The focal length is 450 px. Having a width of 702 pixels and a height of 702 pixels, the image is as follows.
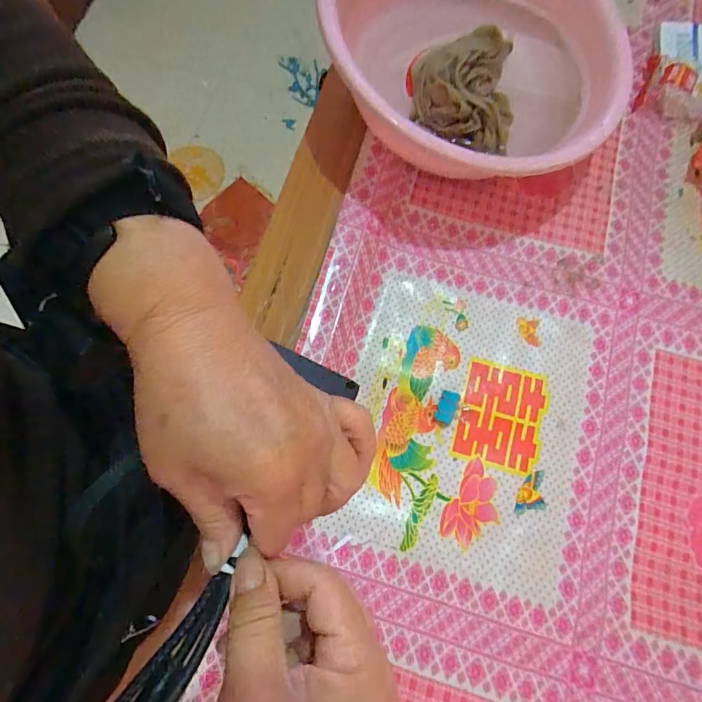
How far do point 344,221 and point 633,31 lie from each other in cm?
48.2

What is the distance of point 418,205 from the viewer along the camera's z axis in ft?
1.735

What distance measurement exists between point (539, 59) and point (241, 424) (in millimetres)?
656

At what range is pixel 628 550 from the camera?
42.9 centimetres

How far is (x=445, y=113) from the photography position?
480 millimetres

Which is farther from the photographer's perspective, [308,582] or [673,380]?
[673,380]

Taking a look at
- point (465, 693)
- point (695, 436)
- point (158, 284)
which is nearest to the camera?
point (158, 284)

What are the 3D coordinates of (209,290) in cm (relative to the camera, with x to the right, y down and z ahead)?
(-5.8, -2.5, 18.4)

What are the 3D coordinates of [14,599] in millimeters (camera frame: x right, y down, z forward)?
(-185, 136, 246)

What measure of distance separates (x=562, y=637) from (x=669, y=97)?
2.048 feet

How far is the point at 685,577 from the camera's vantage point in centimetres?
42.6

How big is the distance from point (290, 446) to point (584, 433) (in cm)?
39.5

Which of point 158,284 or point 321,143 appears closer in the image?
point 158,284

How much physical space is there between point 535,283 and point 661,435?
0.202 m

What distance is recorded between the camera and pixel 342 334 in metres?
0.471

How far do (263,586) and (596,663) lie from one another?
15.19 inches

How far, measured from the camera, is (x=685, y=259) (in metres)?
0.514

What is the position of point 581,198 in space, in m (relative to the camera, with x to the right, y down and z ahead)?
(0.278, -0.185, 0.540)

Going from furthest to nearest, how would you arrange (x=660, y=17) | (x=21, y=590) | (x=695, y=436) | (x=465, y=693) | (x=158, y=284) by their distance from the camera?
1. (x=660, y=17)
2. (x=695, y=436)
3. (x=465, y=693)
4. (x=21, y=590)
5. (x=158, y=284)

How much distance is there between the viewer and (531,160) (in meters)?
0.432

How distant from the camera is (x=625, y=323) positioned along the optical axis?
0.492m

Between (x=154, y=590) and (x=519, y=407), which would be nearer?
(x=154, y=590)

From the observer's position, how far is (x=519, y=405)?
1.521ft
